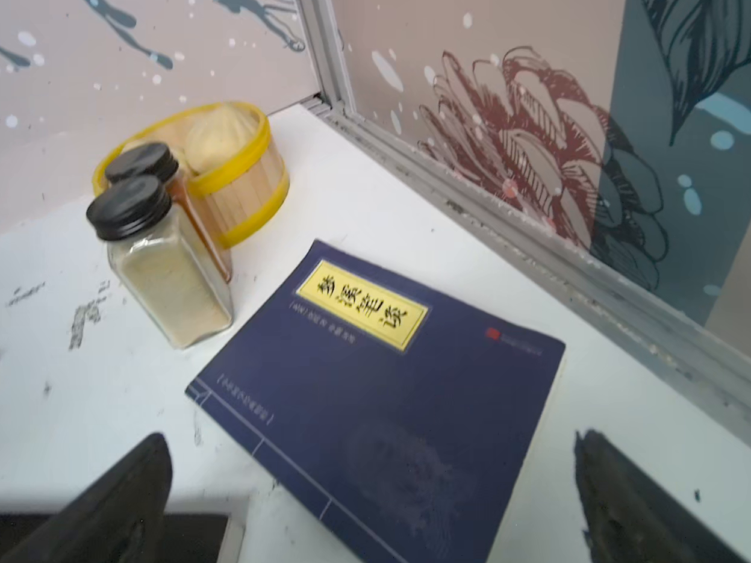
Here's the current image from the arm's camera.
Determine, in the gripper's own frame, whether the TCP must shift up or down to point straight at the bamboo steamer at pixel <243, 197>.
down
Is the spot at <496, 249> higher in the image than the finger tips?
yes
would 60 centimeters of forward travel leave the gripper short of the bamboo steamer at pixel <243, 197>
no
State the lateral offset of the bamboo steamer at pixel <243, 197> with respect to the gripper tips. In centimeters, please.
left: 11.4 centimeters
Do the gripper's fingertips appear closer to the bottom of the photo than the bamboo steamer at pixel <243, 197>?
yes
